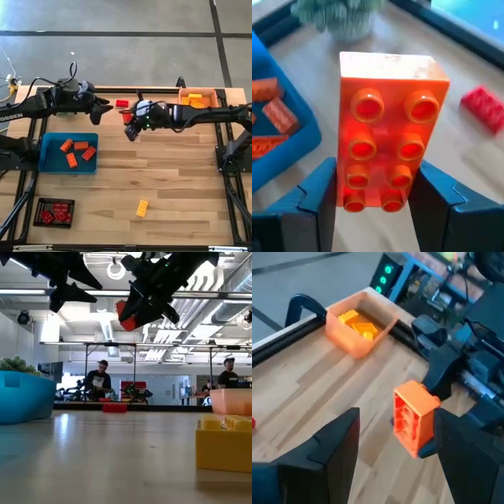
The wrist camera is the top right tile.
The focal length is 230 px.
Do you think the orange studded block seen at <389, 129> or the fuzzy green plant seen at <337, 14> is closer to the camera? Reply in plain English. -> Weighing the orange studded block seen at <389, 129> against the fuzzy green plant seen at <337, 14> for camera distance, the nearer is the orange studded block.
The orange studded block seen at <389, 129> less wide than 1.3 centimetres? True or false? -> False.
